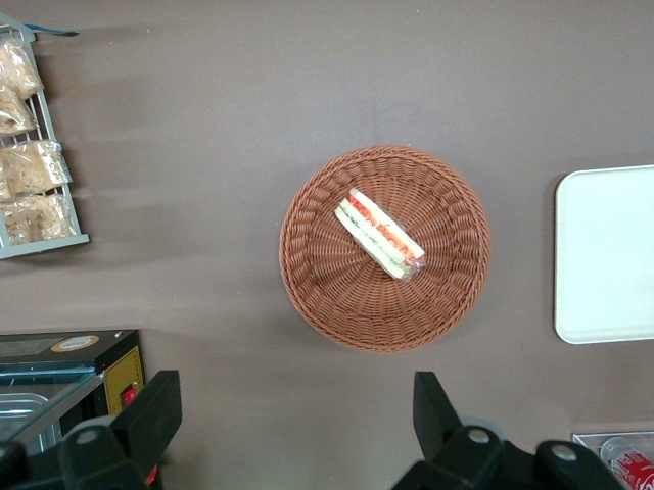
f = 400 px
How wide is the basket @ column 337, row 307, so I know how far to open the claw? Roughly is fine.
I'd say 29 centimeters.

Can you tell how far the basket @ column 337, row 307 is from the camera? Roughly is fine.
Roughly 60 centimeters.

